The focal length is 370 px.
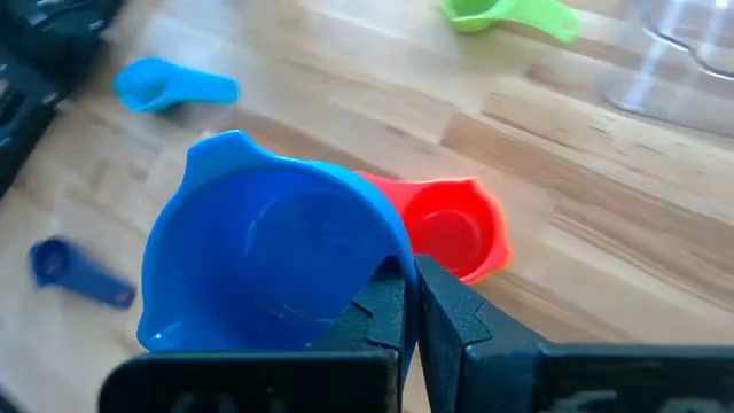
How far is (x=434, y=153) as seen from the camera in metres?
0.360

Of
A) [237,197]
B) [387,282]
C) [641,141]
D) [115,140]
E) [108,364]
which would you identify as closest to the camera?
[387,282]

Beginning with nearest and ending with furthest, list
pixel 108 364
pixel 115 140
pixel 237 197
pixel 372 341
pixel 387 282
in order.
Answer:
pixel 372 341
pixel 387 282
pixel 237 197
pixel 108 364
pixel 115 140

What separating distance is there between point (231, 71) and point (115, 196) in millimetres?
200

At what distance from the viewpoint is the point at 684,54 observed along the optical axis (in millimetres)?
327

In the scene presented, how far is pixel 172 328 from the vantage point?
4.24 inches

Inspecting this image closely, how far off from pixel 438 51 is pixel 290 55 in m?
0.166

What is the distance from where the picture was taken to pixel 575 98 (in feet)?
1.117

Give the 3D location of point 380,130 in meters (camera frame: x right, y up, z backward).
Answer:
(0.006, 0.078, -0.377)

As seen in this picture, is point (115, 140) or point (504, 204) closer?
point (504, 204)

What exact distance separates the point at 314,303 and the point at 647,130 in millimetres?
336

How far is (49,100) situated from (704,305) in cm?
71.2

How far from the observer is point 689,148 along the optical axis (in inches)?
12.24

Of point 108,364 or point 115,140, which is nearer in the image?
point 108,364

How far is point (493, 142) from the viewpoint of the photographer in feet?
1.145

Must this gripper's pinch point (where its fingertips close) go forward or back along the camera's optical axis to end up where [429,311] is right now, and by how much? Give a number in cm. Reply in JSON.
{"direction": "back", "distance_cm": 2.8}

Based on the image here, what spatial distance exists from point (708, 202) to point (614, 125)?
0.094 metres

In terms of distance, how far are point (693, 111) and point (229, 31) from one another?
0.485 metres

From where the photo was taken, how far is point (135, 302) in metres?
0.397

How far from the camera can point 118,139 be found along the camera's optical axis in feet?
1.480

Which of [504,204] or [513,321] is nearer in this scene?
[513,321]

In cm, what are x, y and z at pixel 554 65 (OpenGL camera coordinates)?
(17.1, 13.4, -35.1)

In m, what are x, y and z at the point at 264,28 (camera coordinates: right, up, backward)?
(-0.130, 0.211, -0.437)

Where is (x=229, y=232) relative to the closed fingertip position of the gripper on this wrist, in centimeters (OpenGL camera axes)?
(-5.8, 1.0, -1.4)

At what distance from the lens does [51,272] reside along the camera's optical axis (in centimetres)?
40.8

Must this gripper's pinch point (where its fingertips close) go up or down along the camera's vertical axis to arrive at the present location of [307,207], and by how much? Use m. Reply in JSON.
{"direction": "up", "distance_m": 0.019}

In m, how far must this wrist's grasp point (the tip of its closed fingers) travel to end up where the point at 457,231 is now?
0.232
